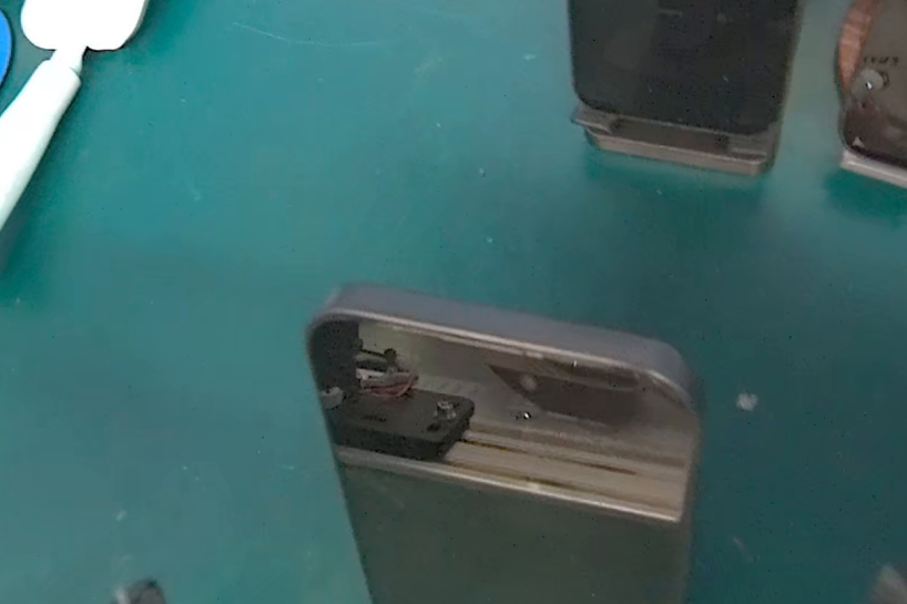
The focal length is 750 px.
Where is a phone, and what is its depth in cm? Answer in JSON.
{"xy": [511, 429], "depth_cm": 14.1}
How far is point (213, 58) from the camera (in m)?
0.35
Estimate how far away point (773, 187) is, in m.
0.27
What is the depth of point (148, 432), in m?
0.28
